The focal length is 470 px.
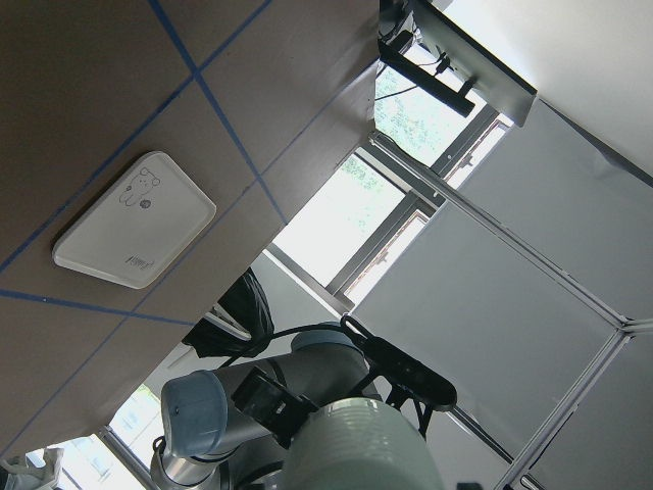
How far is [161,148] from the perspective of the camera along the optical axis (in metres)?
0.718

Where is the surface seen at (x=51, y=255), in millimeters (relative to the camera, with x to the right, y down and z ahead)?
(-404, 13, 695)

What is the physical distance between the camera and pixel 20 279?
2.243 feet

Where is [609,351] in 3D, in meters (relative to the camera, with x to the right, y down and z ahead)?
(0.976, 0.361, 1.628)

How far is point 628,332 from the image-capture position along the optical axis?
1637mm

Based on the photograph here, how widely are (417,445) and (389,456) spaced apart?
0.023 m

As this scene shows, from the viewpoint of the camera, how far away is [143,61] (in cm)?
59.3

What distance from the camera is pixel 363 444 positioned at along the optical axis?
0.177 metres

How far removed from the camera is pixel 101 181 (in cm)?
67.5

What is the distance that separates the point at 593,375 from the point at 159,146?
5.218 ft

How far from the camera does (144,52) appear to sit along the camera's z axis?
585 millimetres

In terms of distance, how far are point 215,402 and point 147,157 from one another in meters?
0.408

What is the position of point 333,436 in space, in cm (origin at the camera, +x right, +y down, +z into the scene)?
(0.3, 7.4, 18.5)

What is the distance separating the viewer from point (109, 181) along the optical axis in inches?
27.02

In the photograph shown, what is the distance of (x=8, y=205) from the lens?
0.582 meters
